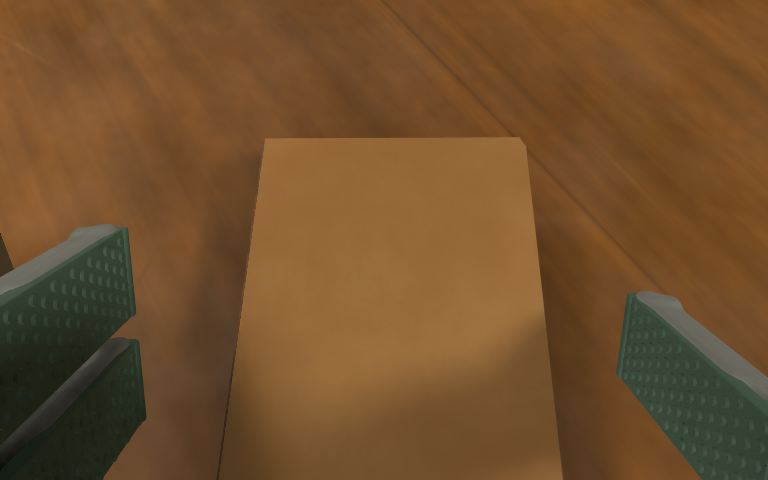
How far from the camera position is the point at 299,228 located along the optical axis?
0.21 m

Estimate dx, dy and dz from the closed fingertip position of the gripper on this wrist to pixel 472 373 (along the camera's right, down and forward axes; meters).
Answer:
(0.027, 0.011, 0.013)

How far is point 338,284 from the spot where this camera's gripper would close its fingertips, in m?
0.03

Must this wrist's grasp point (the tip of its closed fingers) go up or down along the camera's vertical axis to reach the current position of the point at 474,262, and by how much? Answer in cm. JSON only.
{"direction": "up", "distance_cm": 2.1}

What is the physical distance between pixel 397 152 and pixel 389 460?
10.6cm

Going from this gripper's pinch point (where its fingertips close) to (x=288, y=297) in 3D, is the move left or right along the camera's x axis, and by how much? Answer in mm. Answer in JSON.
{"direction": "left", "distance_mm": 30}

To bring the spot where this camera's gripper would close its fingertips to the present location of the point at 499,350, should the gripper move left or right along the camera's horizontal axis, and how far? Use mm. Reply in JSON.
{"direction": "right", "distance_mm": 36}

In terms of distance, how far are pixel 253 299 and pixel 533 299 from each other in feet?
0.29

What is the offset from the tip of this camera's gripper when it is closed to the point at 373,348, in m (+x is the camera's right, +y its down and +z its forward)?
(-0.002, 0.004, 0.017)

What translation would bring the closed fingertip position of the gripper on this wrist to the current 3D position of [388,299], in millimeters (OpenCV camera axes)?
(2, -10, 25)

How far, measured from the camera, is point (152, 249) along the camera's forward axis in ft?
0.89

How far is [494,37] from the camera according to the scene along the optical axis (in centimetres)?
31.9

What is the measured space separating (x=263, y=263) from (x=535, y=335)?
90mm

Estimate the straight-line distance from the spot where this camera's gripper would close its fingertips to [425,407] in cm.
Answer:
2.5

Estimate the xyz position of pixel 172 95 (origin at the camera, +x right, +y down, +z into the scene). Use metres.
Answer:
(-0.106, -0.072, 0.314)

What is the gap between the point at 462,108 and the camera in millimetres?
298

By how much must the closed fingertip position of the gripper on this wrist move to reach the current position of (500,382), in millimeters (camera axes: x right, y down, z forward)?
(35, 13, 11)

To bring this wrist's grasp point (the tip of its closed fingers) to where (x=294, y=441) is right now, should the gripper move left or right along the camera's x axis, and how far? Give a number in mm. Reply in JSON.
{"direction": "left", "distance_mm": 25}

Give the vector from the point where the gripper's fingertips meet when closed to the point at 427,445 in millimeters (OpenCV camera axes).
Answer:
(13, 29, 3)

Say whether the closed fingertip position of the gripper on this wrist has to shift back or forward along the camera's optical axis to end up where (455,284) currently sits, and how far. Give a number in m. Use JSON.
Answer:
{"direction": "forward", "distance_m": 0.027}
